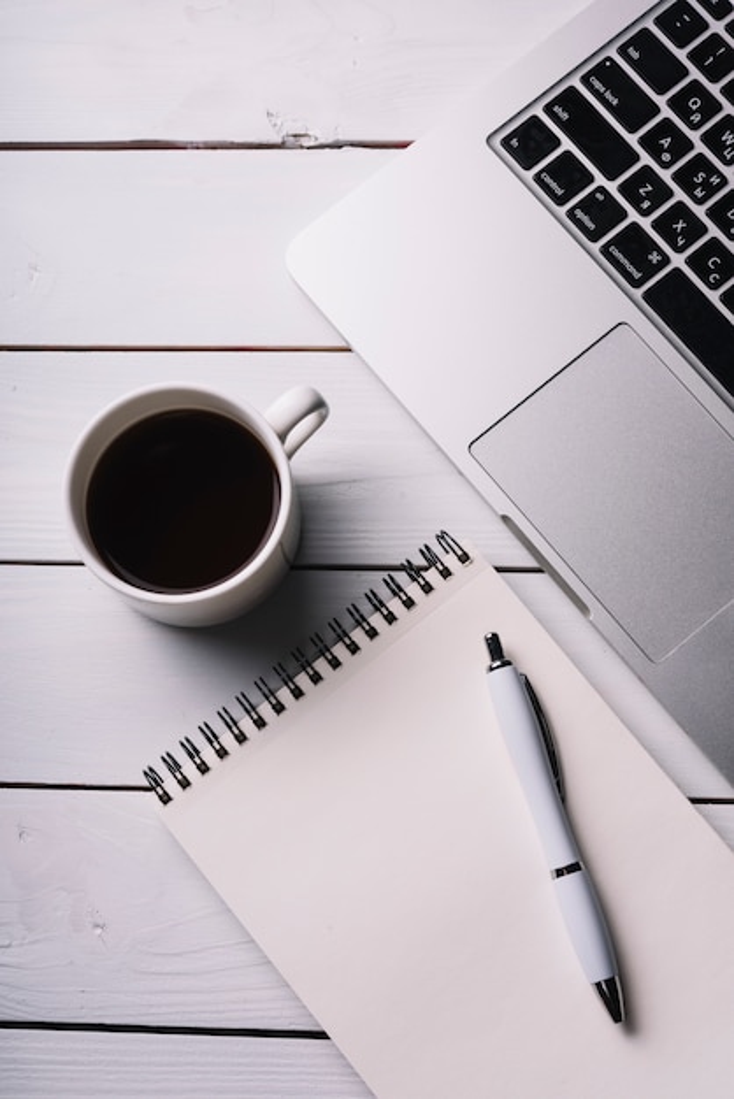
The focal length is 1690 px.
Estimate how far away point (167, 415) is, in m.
0.603
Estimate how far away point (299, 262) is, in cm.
64.7
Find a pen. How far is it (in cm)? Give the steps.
Location: (552, 824)
Edge pixels: (492, 634), (618, 1020)
Size in the image = sqrt((618 - 492)**2 + (1020 - 634)**2) = 406 px
Actual size ~ 14.9 cm
Distance = focal length * actual size / size in the image = 1690 * 14.9 / 406 = 62.0 cm
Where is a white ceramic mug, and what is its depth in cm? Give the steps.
Location: (276, 539)
Edge pixels: (107, 581), (311, 388)
Size in the image = sqrt((311 - 107)**2 + (581 - 388)**2) = 281 px
Actual size ~ 9.8 cm
Distance = focal length * actual size / size in the image = 1690 * 9.8 / 281 = 58.9 cm
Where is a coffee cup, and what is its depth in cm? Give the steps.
Location: (188, 497)
Edge pixels: (97, 574), (318, 395)
Size in the image = sqrt((318 - 97)**2 + (574 - 395)**2) = 284 px
Actual size ~ 10.2 cm
Distance = focal length * actual size / size in the image = 1690 * 10.2 / 284 = 60.7 cm
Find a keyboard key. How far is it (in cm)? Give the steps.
Location: (592, 134)
Edge pixels: (555, 97), (627, 169)
Size in the image = sqrt((627 - 555)**2 + (169 - 97)**2) = 102 px
Actual size ~ 3.7 cm
Distance = focal length * actual size / size in the image = 1690 * 3.7 / 102 = 61.3 cm
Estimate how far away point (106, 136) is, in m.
0.670
